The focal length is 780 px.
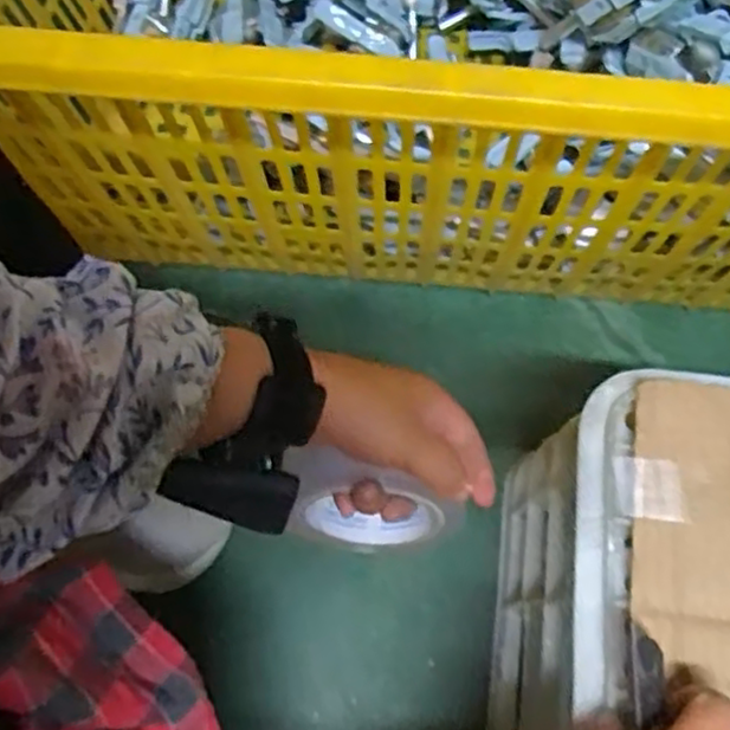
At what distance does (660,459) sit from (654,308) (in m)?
0.360

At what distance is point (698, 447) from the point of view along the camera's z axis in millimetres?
427

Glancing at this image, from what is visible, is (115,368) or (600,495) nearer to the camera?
(115,368)

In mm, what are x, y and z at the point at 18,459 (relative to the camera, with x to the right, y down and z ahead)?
(-129, 30, 320)

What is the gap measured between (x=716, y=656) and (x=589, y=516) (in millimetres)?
84

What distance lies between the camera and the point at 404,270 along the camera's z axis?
768 mm

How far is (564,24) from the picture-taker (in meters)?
0.649

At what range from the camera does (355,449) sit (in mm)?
417

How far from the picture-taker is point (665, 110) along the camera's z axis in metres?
0.365

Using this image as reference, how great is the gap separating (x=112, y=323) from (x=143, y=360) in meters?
0.020

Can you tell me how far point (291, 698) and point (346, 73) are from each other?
50.2 centimetres

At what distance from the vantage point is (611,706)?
1.340 feet

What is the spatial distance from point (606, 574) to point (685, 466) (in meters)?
0.070

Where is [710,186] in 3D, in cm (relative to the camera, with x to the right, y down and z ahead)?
(22.8, -12.0, 48.4)

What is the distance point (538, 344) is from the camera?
2.501 feet

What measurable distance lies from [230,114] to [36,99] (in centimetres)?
12.9

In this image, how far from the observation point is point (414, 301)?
0.752 meters

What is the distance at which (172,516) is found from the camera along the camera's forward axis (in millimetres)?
637

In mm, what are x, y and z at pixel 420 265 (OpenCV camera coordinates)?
(57, -105, 763)
